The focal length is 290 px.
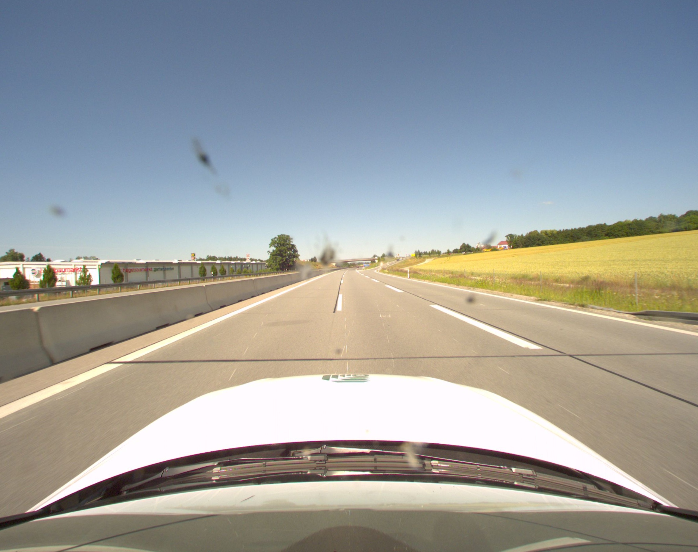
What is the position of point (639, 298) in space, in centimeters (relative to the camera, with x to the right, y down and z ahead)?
(1066, 78, 1097)

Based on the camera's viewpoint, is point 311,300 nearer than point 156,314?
No

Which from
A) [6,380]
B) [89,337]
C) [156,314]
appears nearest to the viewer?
[6,380]

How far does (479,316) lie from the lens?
28.8ft

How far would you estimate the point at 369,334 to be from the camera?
6503mm

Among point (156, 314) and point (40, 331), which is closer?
point (40, 331)

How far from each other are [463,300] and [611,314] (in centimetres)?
475

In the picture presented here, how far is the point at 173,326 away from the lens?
7.98 metres

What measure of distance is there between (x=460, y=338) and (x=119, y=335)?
7.51 meters

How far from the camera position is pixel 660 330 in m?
6.57

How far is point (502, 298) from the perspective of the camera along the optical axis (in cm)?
1284

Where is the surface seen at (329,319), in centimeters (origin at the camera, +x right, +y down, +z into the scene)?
(-60, 123, 848)

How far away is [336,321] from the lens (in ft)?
26.5

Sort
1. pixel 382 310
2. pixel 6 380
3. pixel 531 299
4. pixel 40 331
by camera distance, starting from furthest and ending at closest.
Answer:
pixel 531 299, pixel 382 310, pixel 40 331, pixel 6 380

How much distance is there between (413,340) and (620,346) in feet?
11.9

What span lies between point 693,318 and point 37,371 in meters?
13.5

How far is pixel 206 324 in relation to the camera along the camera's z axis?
7.92m

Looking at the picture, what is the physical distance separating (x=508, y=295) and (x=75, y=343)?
51.3 ft

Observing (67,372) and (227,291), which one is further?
(227,291)

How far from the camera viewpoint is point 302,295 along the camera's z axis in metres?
16.1

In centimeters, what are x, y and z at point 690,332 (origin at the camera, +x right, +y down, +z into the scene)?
(724, 117, 639)

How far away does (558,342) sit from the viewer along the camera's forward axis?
5.74 meters

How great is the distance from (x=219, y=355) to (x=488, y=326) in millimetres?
6108
